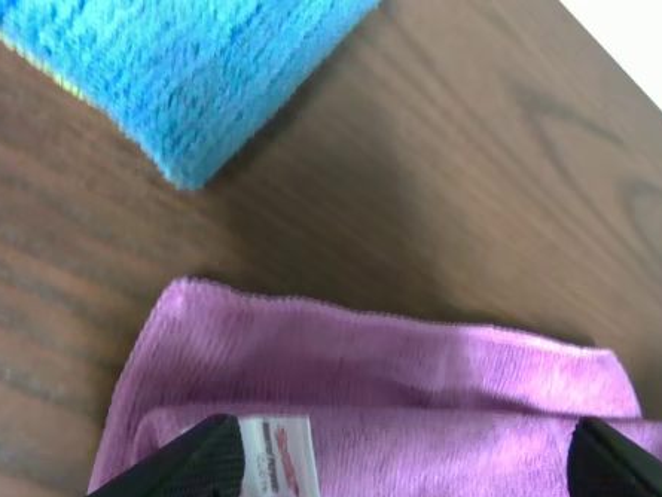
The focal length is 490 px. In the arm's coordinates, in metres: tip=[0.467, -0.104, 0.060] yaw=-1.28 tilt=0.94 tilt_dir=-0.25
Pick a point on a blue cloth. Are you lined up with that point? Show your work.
Blue cloth: at (191, 66)
Spot straight below the gripper: (305, 434)
Error right in the image: about -0.045 m
Error up in the image: about 0.083 m
Image right, in the arm's axes = (cos(yaw), sin(yaw)) = (cos(-1.28), sin(-1.28)) = (0.287, -0.958)
Image up, in the arm's axes = (-sin(yaw), cos(yaw)) = (0.958, 0.287)
Move = error right * image right + error up * image up = -0.045 * (0.287, -0.958) + 0.083 * (0.958, 0.287) = (0.067, 0.067) m
Goal = tip + move = (0.467, -0.104) + (0.067, 0.067) = (0.534, -0.037) m
Distance to move = sqrt(0.067^2 + 0.067^2) = 0.095 m
Lined up (within 0.02 m)? 0.095 >= 0.02, so no
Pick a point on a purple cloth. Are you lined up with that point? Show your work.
Purple cloth: at (442, 403)
Spot straight below the gripper: (305, 434)
Error right in the image: about 0.060 m
Error up in the image: about 0.010 m
Image right, in the arm's axes = (cos(yaw), sin(yaw)) = (cos(-1.28), sin(-1.28)) = (0.287, -0.958)
Image up, in the arm's axes = (-sin(yaw), cos(yaw)) = (0.958, 0.287)
Move = error right * image right + error up * image up = 0.060 * (0.287, -0.958) + 0.010 * (0.958, 0.287) = (0.027, -0.055) m
Goal = tip + move = (0.467, -0.104) + (0.027, -0.055) = (0.494, -0.159) m
Distance to move = sqrt(0.027^2 + (-0.055)^2) = 0.061 m
Lined up (within 0.02 m)? 0.061 >= 0.02, so no
